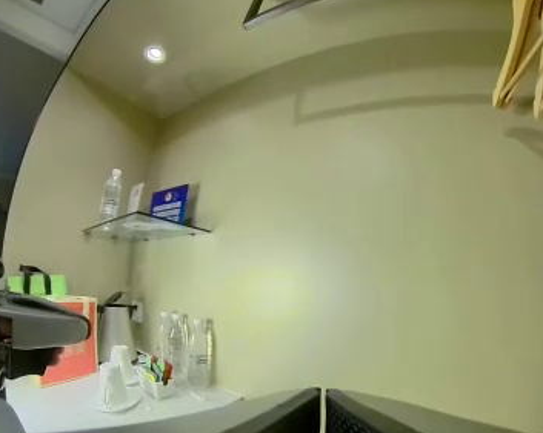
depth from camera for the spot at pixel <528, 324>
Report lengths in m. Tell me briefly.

0.242 m, roughly.

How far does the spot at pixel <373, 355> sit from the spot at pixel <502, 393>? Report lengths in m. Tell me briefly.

~0.296 m

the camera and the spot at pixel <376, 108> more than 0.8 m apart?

no

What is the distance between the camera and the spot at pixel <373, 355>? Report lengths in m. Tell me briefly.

It's about 0.403 m away.

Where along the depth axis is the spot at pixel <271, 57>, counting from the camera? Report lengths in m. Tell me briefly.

0.834 m or so.

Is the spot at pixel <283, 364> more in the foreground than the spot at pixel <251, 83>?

yes

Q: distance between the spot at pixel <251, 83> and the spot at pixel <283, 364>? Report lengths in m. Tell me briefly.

Straight line: 0.983 m.

